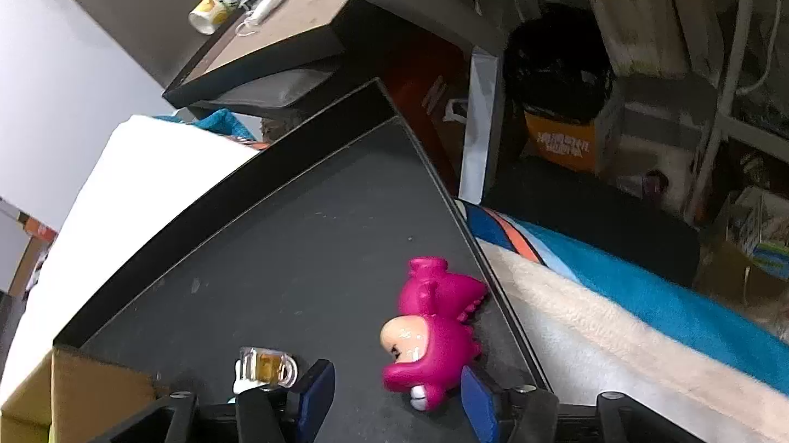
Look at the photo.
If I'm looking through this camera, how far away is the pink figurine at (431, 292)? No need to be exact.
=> 165 mm
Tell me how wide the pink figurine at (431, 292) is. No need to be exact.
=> 36 mm
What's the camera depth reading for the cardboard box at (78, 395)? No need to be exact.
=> 161 mm
